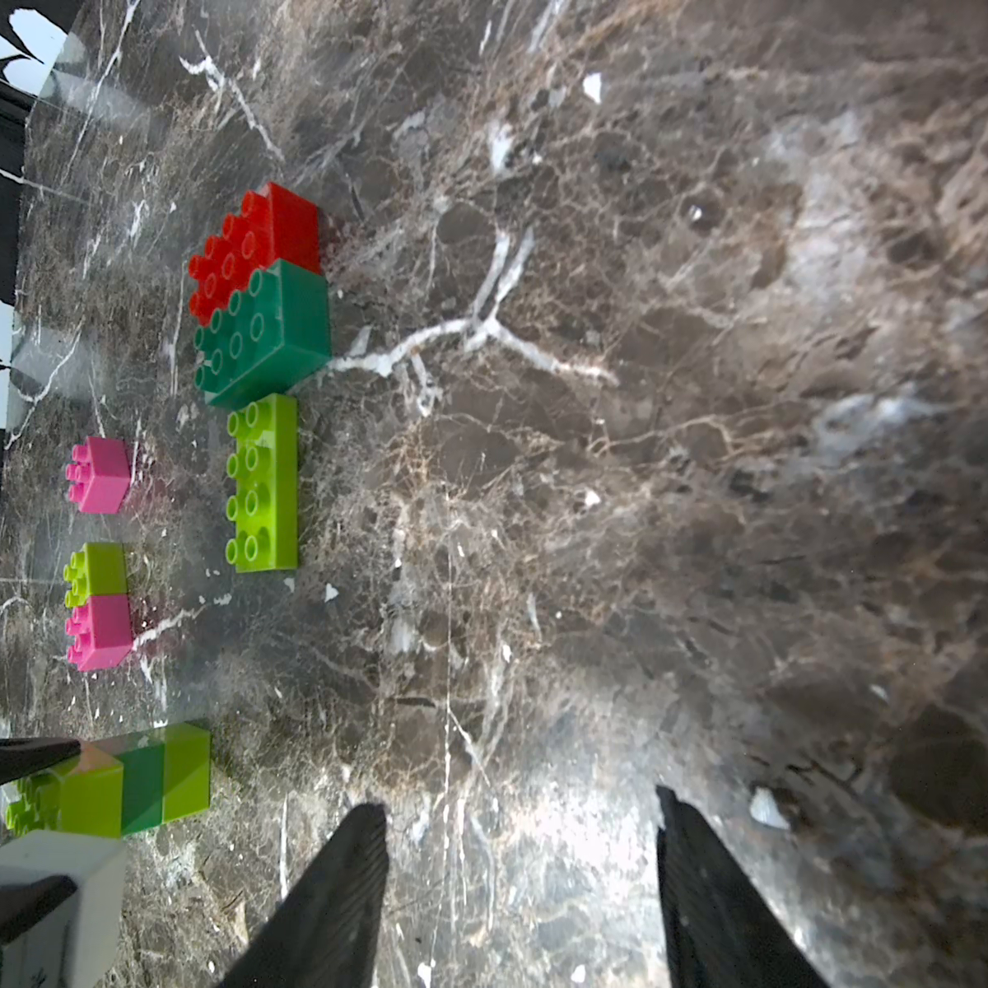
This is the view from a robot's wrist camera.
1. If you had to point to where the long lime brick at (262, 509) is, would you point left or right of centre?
left
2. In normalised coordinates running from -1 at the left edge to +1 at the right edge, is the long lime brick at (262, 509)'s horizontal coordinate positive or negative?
negative
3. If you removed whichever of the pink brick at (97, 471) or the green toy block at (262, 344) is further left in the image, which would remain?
the green toy block
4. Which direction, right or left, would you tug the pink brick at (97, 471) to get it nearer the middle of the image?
right
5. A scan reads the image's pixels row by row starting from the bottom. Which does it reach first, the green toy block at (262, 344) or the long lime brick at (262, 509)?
the long lime brick
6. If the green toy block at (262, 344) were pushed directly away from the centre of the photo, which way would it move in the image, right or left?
left
